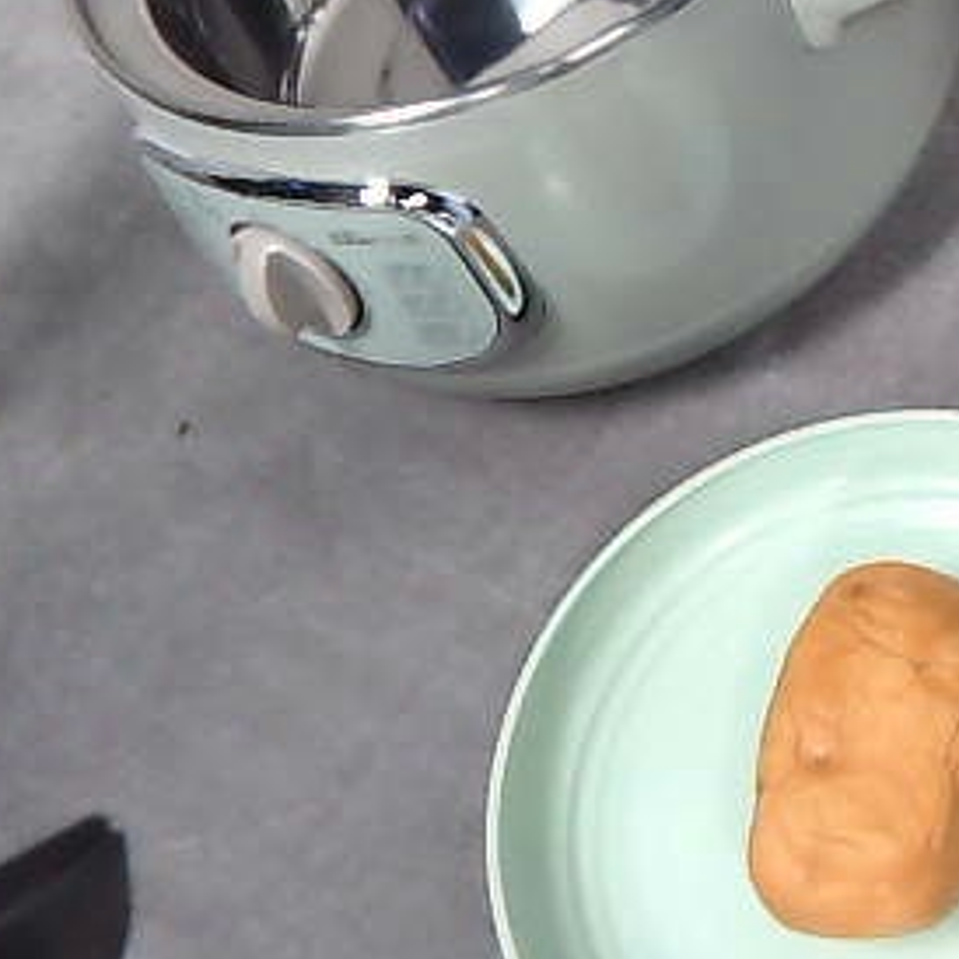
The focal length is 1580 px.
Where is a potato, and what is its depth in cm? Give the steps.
Pixel: (876, 750)
Opposite edges: (860, 935), (899, 566)
Size in the image = sqrt((899 - 860)^2 + (935 - 566)^2) = 371 px
True size: about 8.4 cm
Depth = focal length * true size / size in the image = 1580 * 8.4 / 371 = 35.8 cm
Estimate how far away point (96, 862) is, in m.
0.115
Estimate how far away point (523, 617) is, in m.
0.451
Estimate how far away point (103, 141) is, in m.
0.615
